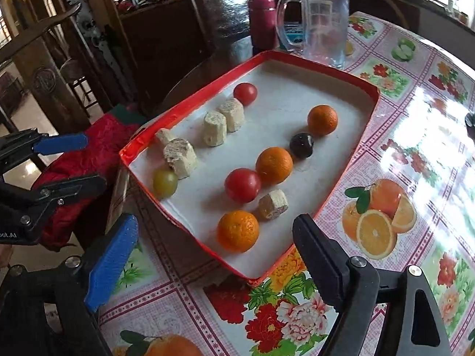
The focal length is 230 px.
With x increasing to the right across the image, is the x-coordinate of the red tomato at (243, 182) less than that of the green grape at (164, 179)?
(A) no (B) yes
A
If you need the longer item, which of the green grape at (164, 179) or the red-rimmed tray at (292, 85) should you not choose?
(A) the red-rimmed tray (B) the green grape
B
Held up at the same distance, which would hide a smaller area of the wall behind it, the red-rimmed tray at (292, 85) or the green grape at (164, 179)?
(A) the red-rimmed tray (B) the green grape
B
If you stood facing the lens, would the green grape at (164, 179) be on your right compared to the orange at (273, 165)?
(A) yes (B) no
A
